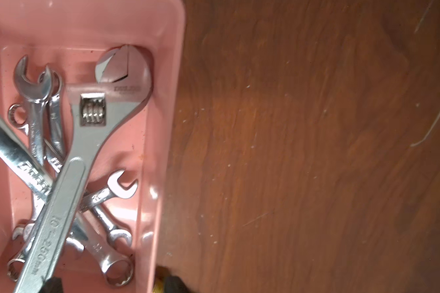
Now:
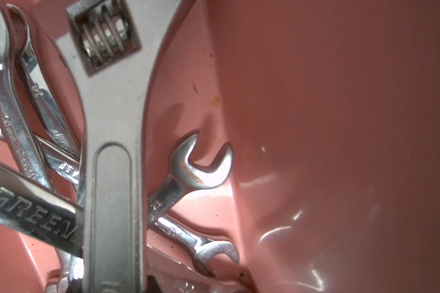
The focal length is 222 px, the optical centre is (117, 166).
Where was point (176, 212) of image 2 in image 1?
[106, 206]
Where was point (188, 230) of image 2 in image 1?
[109, 219]
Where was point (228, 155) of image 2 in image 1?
[135, 185]
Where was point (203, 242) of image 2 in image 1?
[115, 227]
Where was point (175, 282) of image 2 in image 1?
[91, 241]
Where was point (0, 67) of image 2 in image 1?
[38, 101]
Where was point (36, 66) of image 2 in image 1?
[57, 105]
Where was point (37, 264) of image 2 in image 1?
[15, 211]
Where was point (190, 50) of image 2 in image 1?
[135, 129]
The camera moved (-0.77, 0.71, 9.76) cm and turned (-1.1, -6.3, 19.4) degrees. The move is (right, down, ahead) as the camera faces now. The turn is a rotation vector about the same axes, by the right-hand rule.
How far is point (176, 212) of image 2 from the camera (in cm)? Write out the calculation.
Same point in image 1: (106, 206)
Lens distortion: small
Without the rotation = (106, 206) rotated by (1.1, 6.3, -19.4) degrees = (143, 199)
Parallax in x = 143 − 176 = -33 px
Pixels from centre = 143 − 117 = 26 px
Depth = (focal length × move right − pixels from centre × move ahead) / parallax = (222 × (-0.77) − 26 × 9.76) / (-33) = (-170.94 − 253.76) / (-33) = -424.7 / (-33) = 12.9 cm
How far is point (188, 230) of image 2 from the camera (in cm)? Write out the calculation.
Same point in image 1: (109, 219)
Lens distortion: small
Without the rotation = (109, 219) rotated by (1.1, 6.3, -19.4) degrees = (150, 210)
Parallax in x = 150 − 188 = -38 px
Pixels from centre = 150 − 117 = 33 px
Depth = (focal length × move right − pixels from centre × move ahead) / parallax = (222 × (-0.77) − 33 × 9.76) / (-38) = (-170.94 − 322.08) / (-38) = -493.02 / (-38) = 13.0 cm
